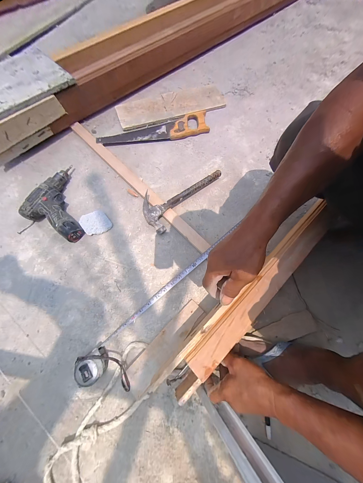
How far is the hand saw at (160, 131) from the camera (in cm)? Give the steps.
Edges: (96, 143), (205, 117)
Physical size: about 41.3 cm
Size in the image = sqrt((205 - 96)^2 + (143 - 117)^2) = 112 px
Focal length: about 170 px
Depth = focal length * physical size / size in the image = 170 * 41.3 / 112 = 62.7 cm
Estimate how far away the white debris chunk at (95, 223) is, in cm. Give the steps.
Edges: (82, 228), (108, 218)
Physical size: about 8.5 cm
Size in the image = sqrt((108 - 82)^2 + (228 - 218)^2) = 28 px
Depth = focal length * physical size / size in the image = 170 * 8.5 / 28 = 51.6 cm
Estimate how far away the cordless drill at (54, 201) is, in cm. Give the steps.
Edges: (70, 166), (70, 242)
Physical size: about 22.6 cm
Size in the image = 242 - 166 = 76 px
Depth = focal length * physical size / size in the image = 170 * 22.6 / 76 = 50.6 cm
